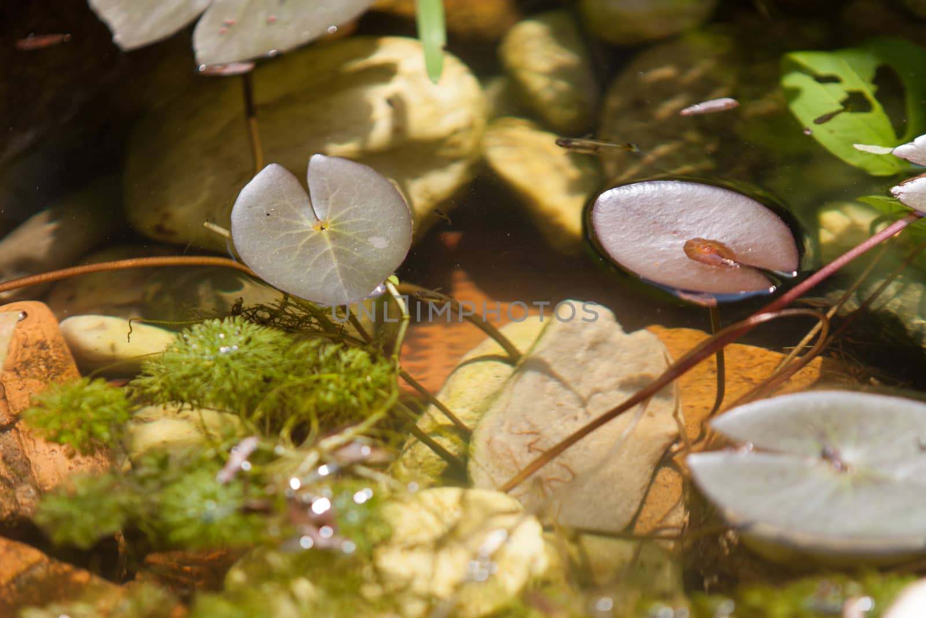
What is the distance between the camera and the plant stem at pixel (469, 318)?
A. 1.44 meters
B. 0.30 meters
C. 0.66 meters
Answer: B.
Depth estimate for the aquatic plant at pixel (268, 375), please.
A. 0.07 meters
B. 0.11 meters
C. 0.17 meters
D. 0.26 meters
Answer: D.
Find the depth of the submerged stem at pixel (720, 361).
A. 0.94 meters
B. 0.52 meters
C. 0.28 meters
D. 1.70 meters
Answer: C.
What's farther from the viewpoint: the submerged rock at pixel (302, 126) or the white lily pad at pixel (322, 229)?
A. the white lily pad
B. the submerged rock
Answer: B.
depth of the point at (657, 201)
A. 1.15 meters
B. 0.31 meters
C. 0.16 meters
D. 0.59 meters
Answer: B.
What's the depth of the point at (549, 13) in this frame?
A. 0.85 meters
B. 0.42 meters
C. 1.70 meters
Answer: B.
